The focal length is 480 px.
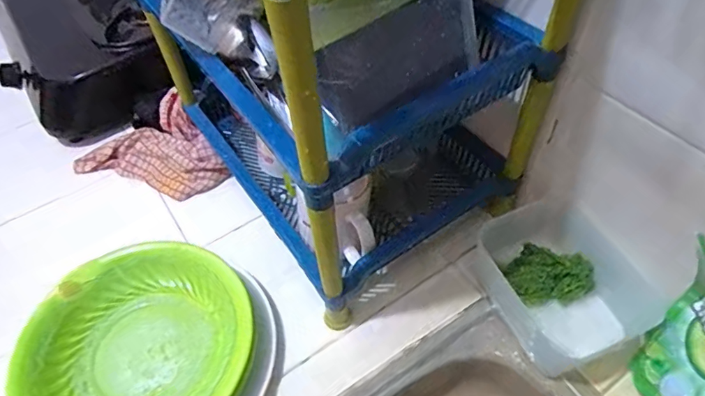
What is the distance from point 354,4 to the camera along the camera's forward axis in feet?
1.31

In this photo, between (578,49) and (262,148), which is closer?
(578,49)

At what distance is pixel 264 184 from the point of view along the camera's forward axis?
2.125 feet

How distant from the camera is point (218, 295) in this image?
0.51 meters

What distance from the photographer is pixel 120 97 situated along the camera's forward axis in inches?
28.83

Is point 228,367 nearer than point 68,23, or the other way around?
point 228,367

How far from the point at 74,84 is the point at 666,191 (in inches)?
30.00

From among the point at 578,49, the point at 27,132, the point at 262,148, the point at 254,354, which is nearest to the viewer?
the point at 578,49

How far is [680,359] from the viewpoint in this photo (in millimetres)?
444

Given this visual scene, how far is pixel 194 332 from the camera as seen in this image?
1.639 feet

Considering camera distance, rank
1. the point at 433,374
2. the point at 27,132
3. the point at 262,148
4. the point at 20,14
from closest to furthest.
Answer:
the point at 433,374, the point at 262,148, the point at 27,132, the point at 20,14

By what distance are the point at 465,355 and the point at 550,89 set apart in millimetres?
286

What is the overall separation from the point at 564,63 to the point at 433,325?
29.9cm

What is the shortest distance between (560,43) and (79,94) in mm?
663

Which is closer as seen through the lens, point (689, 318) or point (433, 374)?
point (689, 318)

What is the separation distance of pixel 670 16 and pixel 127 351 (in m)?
0.57

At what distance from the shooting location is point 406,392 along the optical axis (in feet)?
1.70

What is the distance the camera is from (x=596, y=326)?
1.728ft

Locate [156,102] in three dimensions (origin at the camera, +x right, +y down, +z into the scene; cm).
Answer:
(-29.2, -14.3, 72.1)

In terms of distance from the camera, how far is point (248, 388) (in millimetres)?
457

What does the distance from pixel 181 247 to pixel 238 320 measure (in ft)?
0.37

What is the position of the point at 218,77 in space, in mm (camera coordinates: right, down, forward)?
(-125, -112, 450)

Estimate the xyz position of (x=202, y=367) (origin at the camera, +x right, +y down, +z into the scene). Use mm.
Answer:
(-147, 166, 473)
